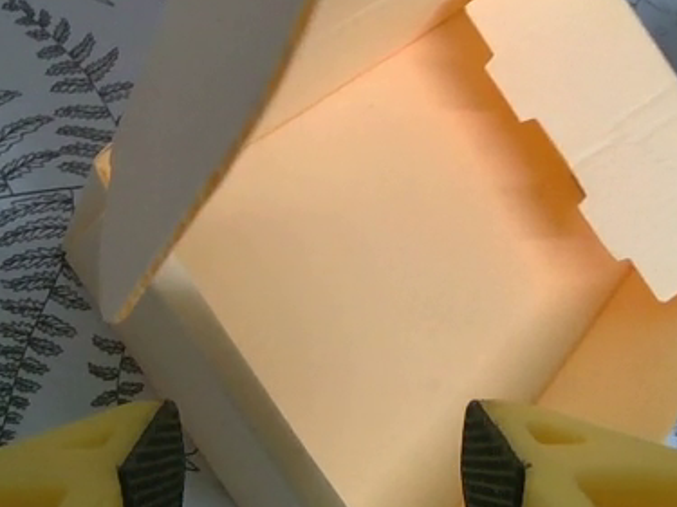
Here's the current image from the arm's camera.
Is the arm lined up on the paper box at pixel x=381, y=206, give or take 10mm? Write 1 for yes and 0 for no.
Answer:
0
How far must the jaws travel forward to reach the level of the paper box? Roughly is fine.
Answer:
91mm
